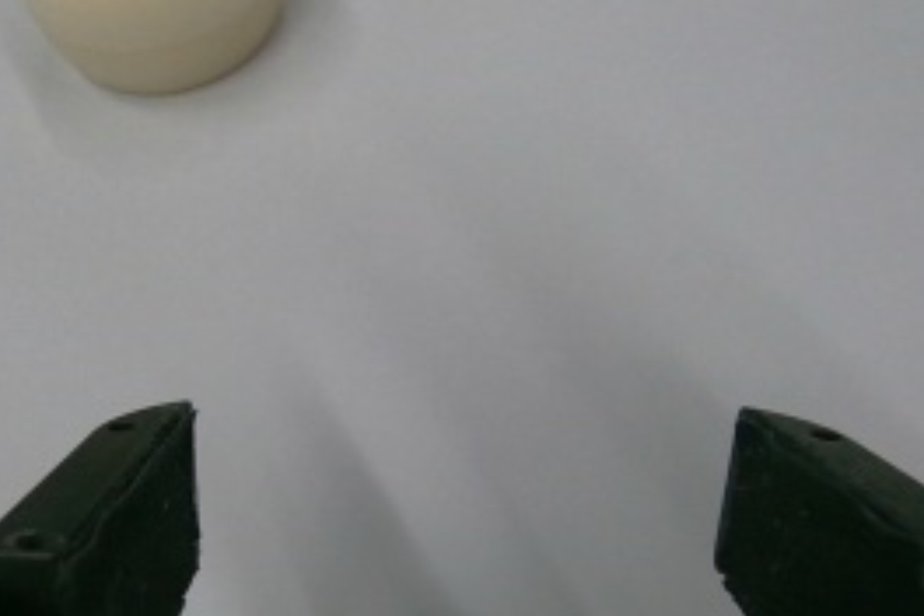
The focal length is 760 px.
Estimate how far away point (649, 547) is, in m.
0.134
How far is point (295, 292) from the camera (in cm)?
16.4
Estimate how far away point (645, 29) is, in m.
0.185
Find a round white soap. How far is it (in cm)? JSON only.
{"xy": [155, 33], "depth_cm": 18.0}
